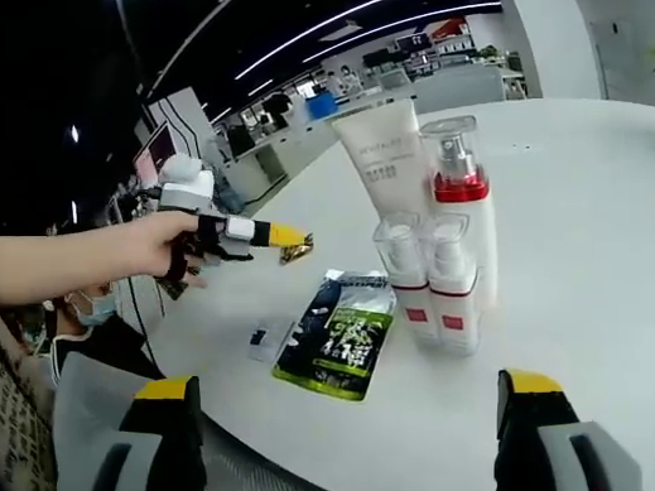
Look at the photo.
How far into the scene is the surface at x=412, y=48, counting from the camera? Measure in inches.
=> Roughly 142.2 in.
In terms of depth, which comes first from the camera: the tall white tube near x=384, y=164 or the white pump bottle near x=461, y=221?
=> The white pump bottle is closer.
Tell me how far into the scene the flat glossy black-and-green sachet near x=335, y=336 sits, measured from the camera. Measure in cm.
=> Close to 25.7 cm.
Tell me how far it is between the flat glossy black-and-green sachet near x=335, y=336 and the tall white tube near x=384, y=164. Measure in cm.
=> 17.2 cm or so.
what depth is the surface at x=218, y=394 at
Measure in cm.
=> Roughly 26.1 cm.
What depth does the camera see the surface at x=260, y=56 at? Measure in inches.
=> Approximately 153.8 in.
